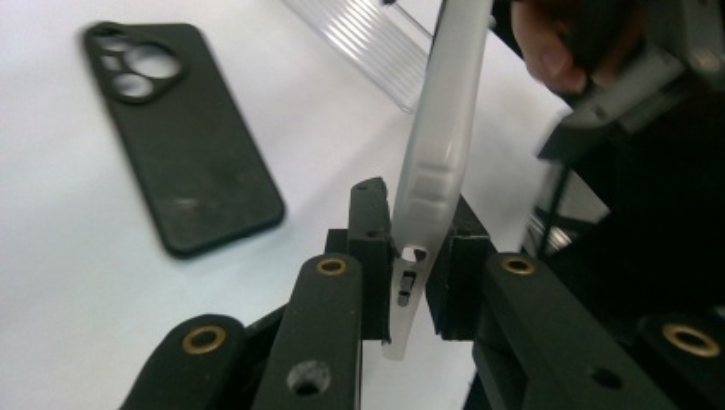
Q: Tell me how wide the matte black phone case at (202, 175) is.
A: About 7.3 centimeters.
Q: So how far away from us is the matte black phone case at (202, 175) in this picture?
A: About 22.9 centimeters.
